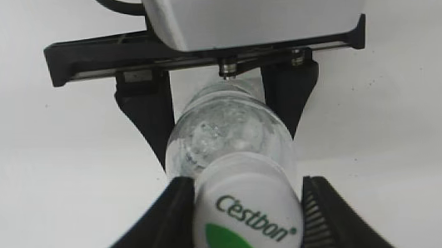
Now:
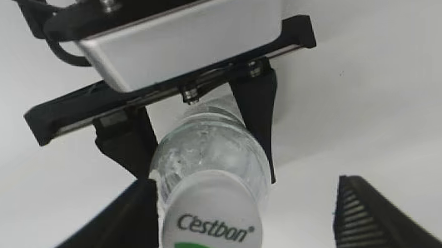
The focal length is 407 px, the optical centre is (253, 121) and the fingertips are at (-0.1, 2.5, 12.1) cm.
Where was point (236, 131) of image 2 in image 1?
[272, 117]
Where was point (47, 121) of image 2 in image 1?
[67, 62]
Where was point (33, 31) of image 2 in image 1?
out of view
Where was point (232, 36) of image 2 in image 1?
[309, 16]
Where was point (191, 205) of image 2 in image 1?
[235, 188]
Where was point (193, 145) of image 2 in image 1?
[225, 122]
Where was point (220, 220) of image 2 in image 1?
[262, 212]
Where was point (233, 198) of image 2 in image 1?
[280, 191]
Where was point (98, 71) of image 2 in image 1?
[151, 20]
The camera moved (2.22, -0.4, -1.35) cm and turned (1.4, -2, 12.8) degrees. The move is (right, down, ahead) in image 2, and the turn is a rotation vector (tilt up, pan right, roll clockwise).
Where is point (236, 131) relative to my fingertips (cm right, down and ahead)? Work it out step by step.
Match in image 1: (272, 117)
Lens distortion: small
Corrected for the turn = (272, 117) rotated by (-1.4, 2, -12.8) degrees = (286, 121)
Shift in x = 286 - 236 = 50 px
Pixels from centre = 286 - 253 = 33 px
Depth = (focal length · move right - pixels from centre · move ahead) / shift = (407 · 2.22 - 33 · (-1.35)) / 50 = (903.54 - (-44.55)) / 50 = 948.09 / 50 = 19.0 cm
Right of the camera = (x - centre x) · depth / focal length = (236 - 253) · 19.0 / 407 = -0.8 cm
Down from the camera = (y - centre y) · depth / focal length = (131 - 121) · 19.0 / 407 = 0.5 cm
From the fingertips = (right, down, depth) - fingertips = (-0.8, 0.5, 19.0) - (-0.1, 2.5, 12.1) = (-0.7, -2.0, 6.9) cm
Between the fingers? no
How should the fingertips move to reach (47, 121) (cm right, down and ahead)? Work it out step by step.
Match in image 1: (67, 62)
Lens distortion: small
Corrected for the turn = (67, 62) rotated by (-1.4, 2, -12.8) degrees = (77, 113)
Shift in x = 77 - 47 = 30 px
Pixels from centre = 77 - 253 = -176 px
Depth = (focal length · move right - pixels from centre · move ahead) / shift = (407 · 2.22 - (-176) · (-1.35)) / 30 = (903.54 - 237.6) / 30 = 665.94 / 30 = 22.2 cm
Right of the camera = (x - centre x) · depth / focal length = (47 - 253) · 22.2 / 407 = -11.2 cm
Down from the camera = (y - centre y) · depth / focal length = (121 - 121) · 22.2 / 407 = 0.0 cm
From the fingertips = (right, down, depth) - fingertips = (-11.2, 0.0, 22.2) - (-0.1, 2.5, 12.1) = (-11.1, -2.5, 10.1) cm
Between the fingers? no
